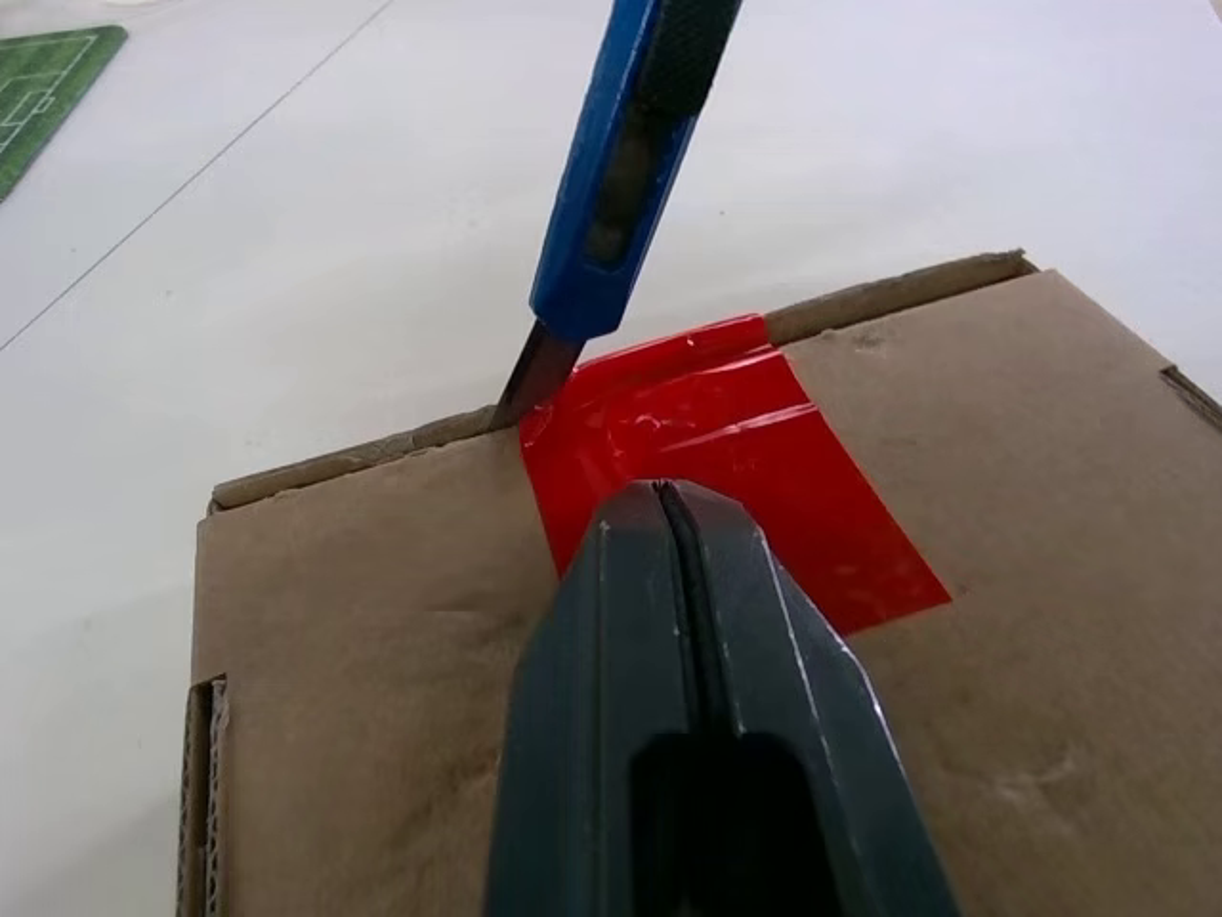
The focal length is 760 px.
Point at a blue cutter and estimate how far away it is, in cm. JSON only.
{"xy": [659, 56], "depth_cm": 8.0}
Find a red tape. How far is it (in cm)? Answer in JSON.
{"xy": [707, 405], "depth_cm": 11.9}
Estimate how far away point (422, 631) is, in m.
0.096
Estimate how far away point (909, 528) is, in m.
0.101
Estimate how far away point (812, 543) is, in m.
0.100
